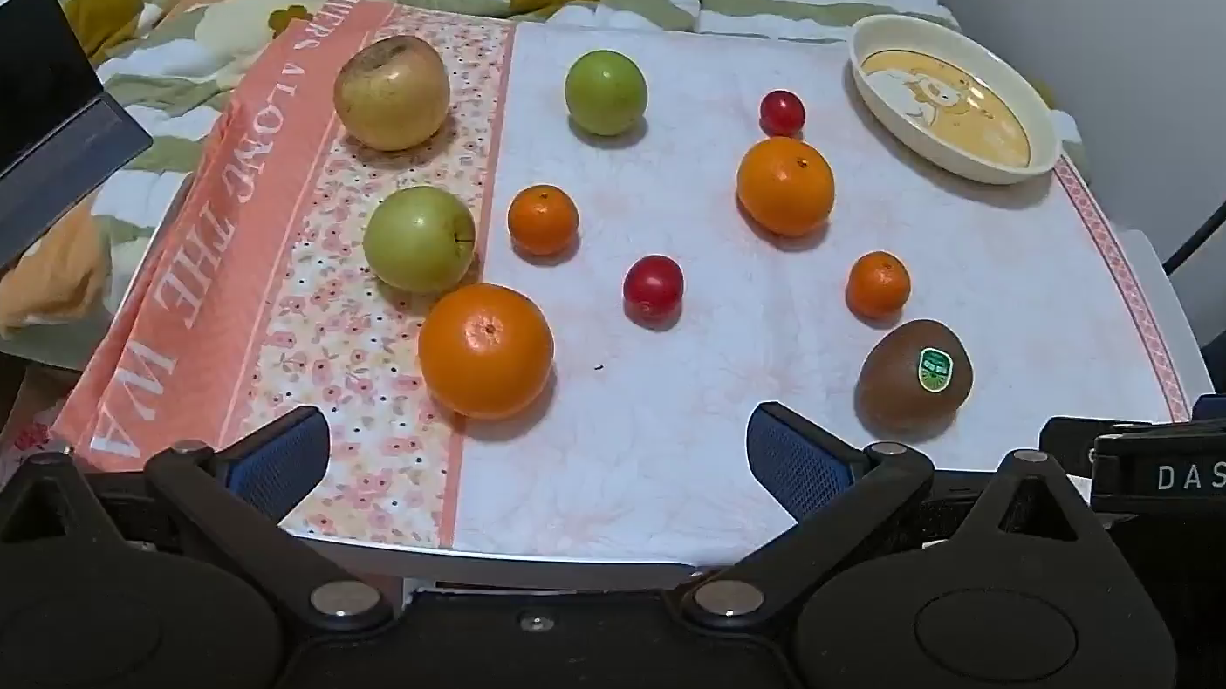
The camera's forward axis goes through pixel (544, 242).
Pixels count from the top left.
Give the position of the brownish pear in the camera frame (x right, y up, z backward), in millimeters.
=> (-84, 98, -359)
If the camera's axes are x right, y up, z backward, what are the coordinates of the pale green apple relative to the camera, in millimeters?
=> (-56, 12, -304)
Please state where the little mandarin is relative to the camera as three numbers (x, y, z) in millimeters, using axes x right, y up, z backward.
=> (2, 22, -334)
